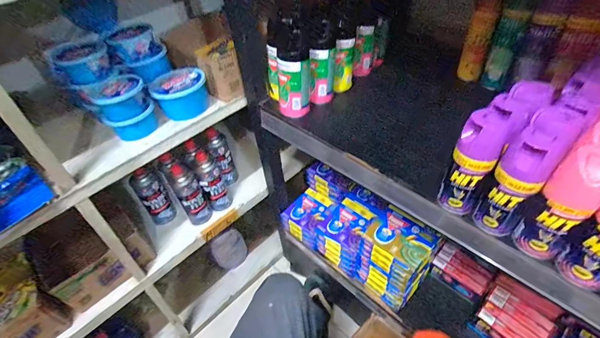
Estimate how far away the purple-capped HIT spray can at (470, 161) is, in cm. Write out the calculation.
Edges: (499, 111), (446, 210)
Physical size ≈ 15.3 cm
Apparent size = √((499 − 446)² + (210 − 111)²) = 112 px
Focal length ≈ 320 px
Distance from the camera = focal length × physical size ÷ apparent size = 320 × 15.3 ÷ 112 = 43.7 cm
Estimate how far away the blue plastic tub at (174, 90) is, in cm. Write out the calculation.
Edges: (151, 96), (204, 73)
Physical size ≈ 13.0 cm
Apparent size = √((204 − 151)² + (96 − 73)²) = 58 px
Distance from the camera = focal length × physical size ÷ apparent size = 320 × 13.0 ÷ 58 = 71.7 cm
